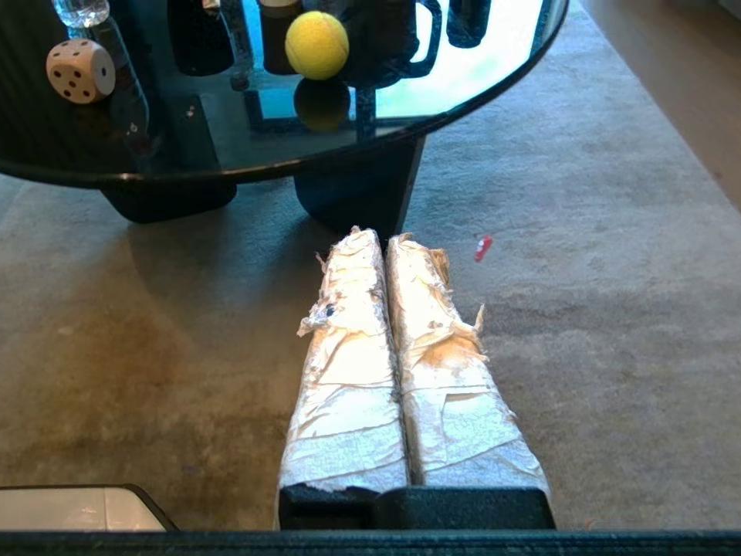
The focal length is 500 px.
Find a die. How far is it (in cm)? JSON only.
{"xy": [79, 70], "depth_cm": 51.0}
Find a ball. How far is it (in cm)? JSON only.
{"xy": [316, 45], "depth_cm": 50.0}
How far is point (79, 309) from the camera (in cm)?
91.5
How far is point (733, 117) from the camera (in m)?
1.17
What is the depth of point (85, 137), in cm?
49.7
